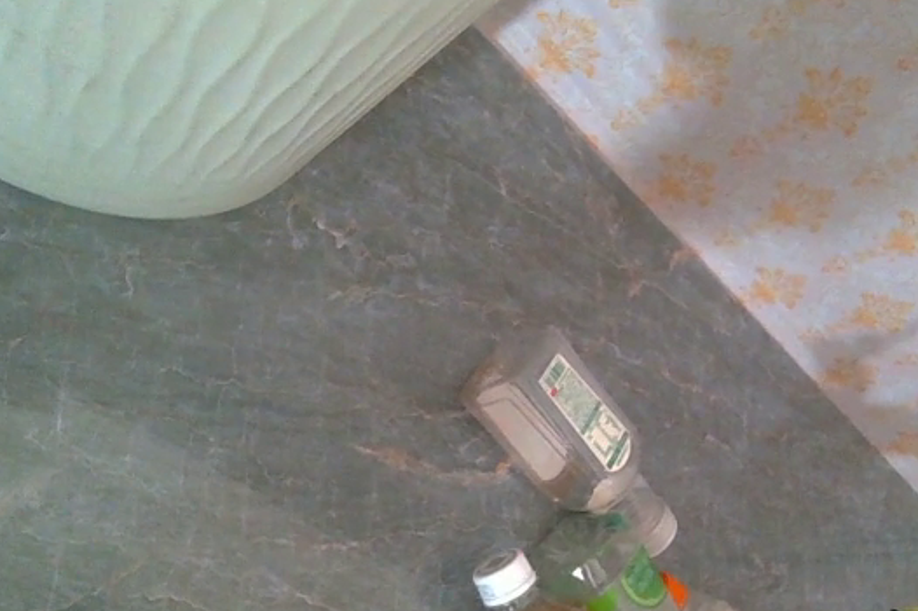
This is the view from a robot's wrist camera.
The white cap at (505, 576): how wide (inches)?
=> About 1.2 inches.
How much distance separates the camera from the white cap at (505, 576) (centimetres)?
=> Maybe 35.1 centimetres.
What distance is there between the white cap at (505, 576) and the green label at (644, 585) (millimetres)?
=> That's roughly 95 millimetres.
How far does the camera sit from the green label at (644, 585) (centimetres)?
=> Looks like 39.9 centimetres.
